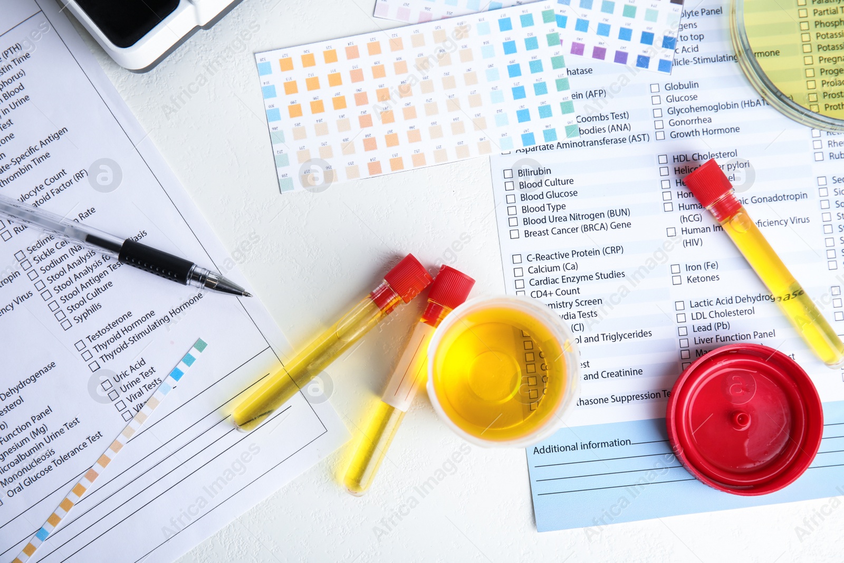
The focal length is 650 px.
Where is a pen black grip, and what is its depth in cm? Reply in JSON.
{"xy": [155, 261], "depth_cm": 27.2}
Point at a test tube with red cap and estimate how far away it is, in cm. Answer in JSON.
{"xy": [404, 381], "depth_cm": 27.9}
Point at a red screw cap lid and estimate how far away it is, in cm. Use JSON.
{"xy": [745, 419], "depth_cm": 27.5}
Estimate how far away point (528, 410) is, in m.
0.273
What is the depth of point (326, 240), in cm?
28.6
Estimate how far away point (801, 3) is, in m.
0.287
